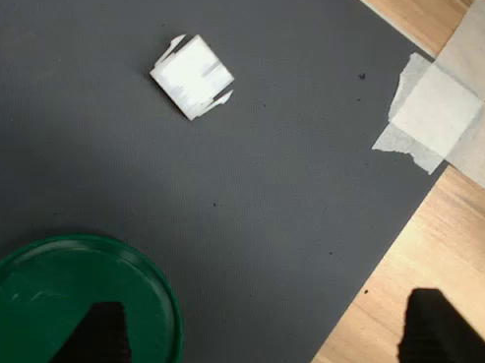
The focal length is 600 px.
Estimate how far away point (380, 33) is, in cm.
25.4
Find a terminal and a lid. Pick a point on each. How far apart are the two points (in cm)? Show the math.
Terminal: at (191, 76), depth ≈ 24.1 cm
Lid: at (37, 305), depth ≈ 24.8 cm
Difference in the image plane ≈ 11.3 cm
Depth difference = 24.8 - 24.1 = 0.7 cm
Distance = √(difference in the image plane² + depth difference²) = √(11.3² + 0.7²) = 11.3 cm
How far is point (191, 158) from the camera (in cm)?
25.1
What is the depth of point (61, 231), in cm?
24.8
